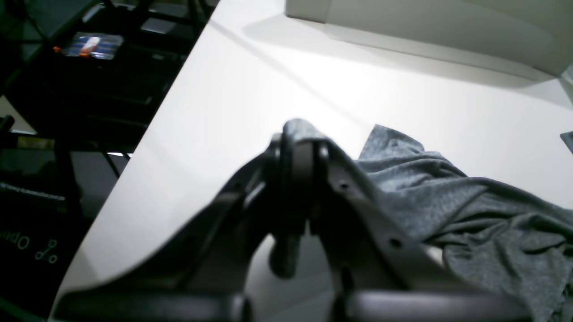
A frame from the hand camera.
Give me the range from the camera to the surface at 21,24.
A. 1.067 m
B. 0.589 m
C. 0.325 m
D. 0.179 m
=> C
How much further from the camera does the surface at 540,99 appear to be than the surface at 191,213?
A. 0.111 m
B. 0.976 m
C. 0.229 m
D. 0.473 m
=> C
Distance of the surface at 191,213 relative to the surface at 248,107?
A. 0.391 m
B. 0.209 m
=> B
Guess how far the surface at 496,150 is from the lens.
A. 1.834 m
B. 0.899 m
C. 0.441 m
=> C
